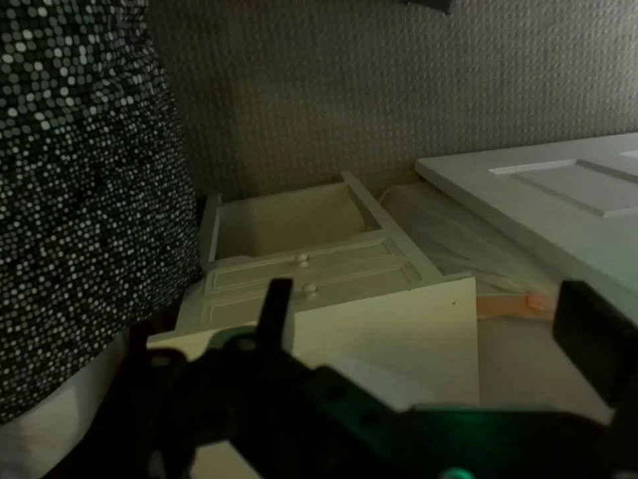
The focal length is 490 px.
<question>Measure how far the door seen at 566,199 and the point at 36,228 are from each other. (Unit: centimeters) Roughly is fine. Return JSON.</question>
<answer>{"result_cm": 80}</answer>
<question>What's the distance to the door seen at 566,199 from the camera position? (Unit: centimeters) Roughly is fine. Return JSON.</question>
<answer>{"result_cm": 84}</answer>
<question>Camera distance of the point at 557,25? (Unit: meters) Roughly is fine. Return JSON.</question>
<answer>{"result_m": 1.15}</answer>
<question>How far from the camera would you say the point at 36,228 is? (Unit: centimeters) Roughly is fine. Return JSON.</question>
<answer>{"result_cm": 49}</answer>
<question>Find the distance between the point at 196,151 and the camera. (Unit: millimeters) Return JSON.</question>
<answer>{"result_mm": 1146}</answer>
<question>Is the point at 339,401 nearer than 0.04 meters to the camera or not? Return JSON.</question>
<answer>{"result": false}</answer>
